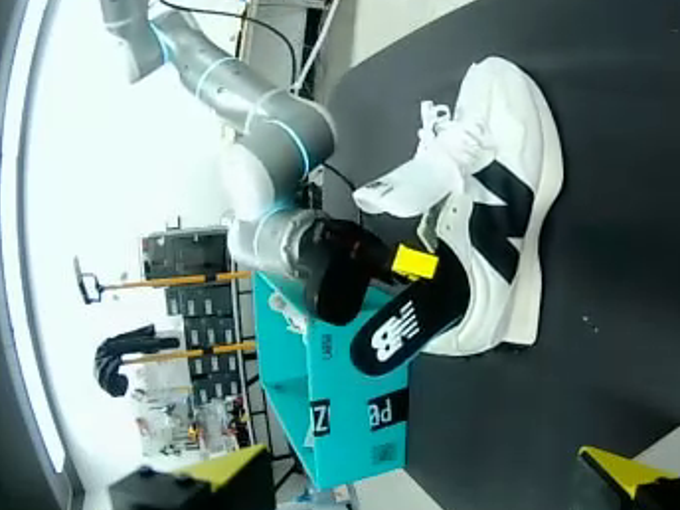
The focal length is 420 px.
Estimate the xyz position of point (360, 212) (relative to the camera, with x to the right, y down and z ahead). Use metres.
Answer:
(0.036, -0.075, 0.733)

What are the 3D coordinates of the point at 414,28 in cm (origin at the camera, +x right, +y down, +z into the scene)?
(32.8, -119.3, 192.5)

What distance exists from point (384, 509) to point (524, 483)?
2.612 metres

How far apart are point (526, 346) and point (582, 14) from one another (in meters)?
0.335

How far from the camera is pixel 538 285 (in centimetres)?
35.7

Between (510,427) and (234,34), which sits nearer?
(510,427)

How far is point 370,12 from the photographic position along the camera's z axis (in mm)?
2372

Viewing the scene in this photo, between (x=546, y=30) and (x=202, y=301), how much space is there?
285.8cm

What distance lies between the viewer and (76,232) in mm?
2869

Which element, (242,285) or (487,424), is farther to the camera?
(242,285)

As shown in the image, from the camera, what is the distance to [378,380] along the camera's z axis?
1.914ft

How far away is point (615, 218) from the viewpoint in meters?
0.281

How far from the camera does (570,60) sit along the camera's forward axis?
12.18 inches

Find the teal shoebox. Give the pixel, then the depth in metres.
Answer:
[348, 427], 0.574 metres

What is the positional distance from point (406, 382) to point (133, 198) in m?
3.037

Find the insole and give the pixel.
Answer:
(412, 329)

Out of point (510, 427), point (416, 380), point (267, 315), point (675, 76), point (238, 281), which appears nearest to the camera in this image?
point (675, 76)

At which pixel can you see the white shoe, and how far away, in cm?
[499, 212], 33.1 cm

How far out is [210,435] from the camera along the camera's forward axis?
335.1cm

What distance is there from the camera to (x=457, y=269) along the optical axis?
13.90 inches
